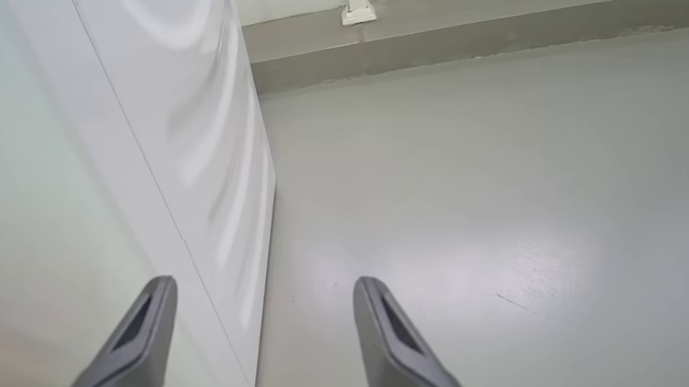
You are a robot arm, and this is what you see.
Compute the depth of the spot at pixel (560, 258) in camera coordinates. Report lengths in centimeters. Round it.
approximately 62 cm
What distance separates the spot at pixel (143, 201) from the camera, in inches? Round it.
approximately 10 in
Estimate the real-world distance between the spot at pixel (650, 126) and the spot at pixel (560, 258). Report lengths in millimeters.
approximately 343 mm
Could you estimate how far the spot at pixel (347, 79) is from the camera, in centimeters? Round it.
approximately 109 cm
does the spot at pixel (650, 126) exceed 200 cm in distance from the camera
no
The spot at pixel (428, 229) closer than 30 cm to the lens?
no
